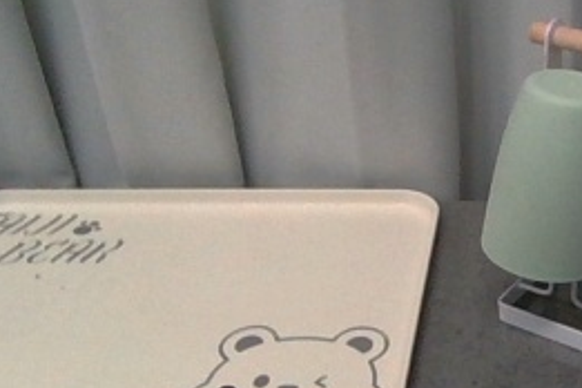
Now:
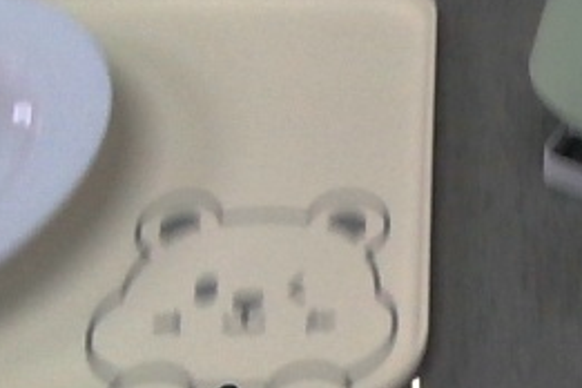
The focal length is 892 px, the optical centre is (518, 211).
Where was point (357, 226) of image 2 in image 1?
[366, 348]
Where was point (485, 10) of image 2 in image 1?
[477, 213]
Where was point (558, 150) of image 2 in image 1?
[511, 301]
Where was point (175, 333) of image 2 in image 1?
out of view
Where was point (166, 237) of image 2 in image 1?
[239, 351]
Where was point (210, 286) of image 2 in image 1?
[264, 380]
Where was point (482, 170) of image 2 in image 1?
[458, 314]
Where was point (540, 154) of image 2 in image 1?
[497, 303]
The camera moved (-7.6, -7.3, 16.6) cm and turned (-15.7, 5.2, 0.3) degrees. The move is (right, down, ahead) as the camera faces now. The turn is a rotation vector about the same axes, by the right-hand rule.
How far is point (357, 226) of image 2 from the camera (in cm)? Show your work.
In image 1: (366, 348)
Lens distortion: small
Corrected for the turn = (366, 348) rotated by (15.7, -5.2, -0.3) degrees = (282, 103)
Parallax in y = 103 − 226 = -123 px
Pixels from centre = 103 − 211 = -108 px
Depth = (focal length × move down − pixels from centre × move ahead) / parallax = (892 × (-7.3) − (-108) × 16.6) / (-123) = (-6511.6 − (-1792.8)) / (-123) = -4718.8 / (-123) = 38.4 cm
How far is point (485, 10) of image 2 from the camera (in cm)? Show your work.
In image 1: (477, 213)
Lens distortion: small
Corrected for the turn = (477, 213) rotated by (15.7, -5.2, -0.3) degrees = (391, -38)
Parallax in x = 391 − 485 = -94 px
Pixels from centre = 391 − 518 = -127 px
Depth = (focal length × move right − pixels from centre × move ahead) / parallax = (892 × (-7.6) − (-127) × 16.6) / (-94) = (-6779.2 − (-2108.2)) / (-94) = -4671 / (-94) = 49.7 cm
